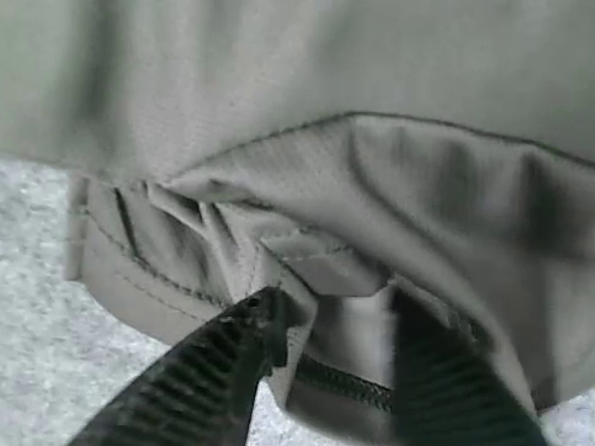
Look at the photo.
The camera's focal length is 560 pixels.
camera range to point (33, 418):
16.7 cm
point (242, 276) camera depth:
13.0 cm
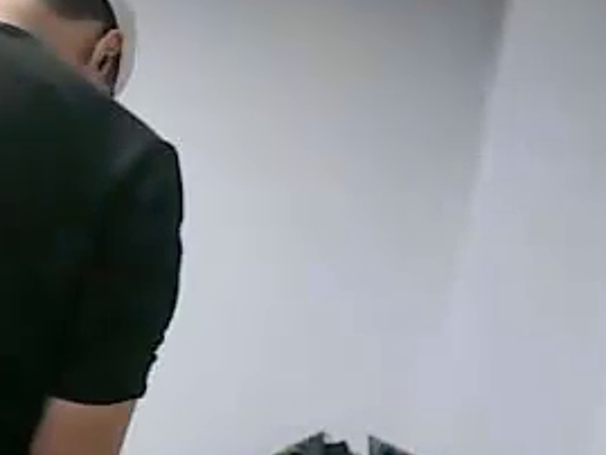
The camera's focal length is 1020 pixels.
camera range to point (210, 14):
199.8 cm
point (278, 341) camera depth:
178.9 cm
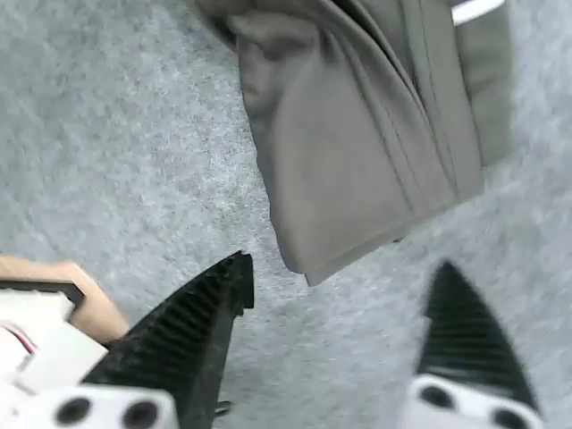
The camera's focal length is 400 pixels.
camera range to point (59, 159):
20.6 cm
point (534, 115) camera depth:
19.7 cm
